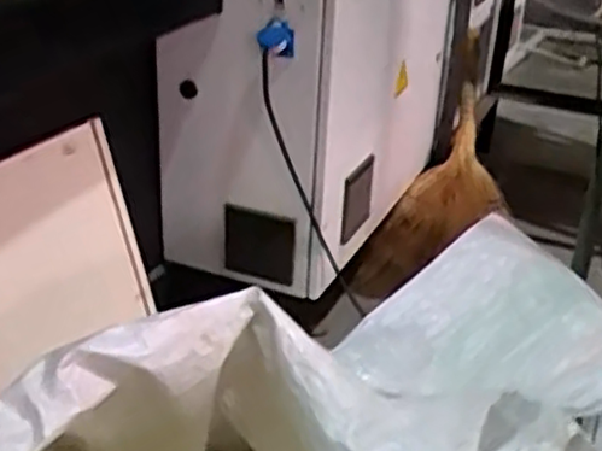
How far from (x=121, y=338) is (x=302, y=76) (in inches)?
26.45

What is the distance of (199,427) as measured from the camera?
1.004 m

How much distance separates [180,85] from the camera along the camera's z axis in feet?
4.792

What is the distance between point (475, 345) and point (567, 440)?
351 mm

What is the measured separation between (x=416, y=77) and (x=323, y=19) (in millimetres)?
528

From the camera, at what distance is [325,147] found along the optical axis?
1.460m

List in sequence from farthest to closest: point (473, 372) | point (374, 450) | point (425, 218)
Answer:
point (425, 218) > point (473, 372) > point (374, 450)

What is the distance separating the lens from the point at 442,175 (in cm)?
202.7

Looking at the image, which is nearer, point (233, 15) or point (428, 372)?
point (233, 15)

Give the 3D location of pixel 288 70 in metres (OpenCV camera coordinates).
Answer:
(-0.020, -0.262, 1.413)

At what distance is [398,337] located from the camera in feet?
5.315

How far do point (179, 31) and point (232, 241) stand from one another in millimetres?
407

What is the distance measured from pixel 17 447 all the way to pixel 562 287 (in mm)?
1095

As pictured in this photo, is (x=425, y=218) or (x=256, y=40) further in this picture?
(x=425, y=218)

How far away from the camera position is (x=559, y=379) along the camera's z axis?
1.503m

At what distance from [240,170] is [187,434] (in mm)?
625

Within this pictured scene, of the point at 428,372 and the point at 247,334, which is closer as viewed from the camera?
the point at 247,334

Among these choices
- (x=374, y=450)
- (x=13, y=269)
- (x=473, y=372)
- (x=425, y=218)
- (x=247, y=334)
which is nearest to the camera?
(x=374, y=450)

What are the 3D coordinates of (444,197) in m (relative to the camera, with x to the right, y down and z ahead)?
(0.348, -0.069, 2.012)

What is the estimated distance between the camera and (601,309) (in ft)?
5.093

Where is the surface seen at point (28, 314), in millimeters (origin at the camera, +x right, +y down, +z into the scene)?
(-380, 124, 1182)

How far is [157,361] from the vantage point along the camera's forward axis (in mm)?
902

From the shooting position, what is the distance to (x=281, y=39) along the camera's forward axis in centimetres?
136.4
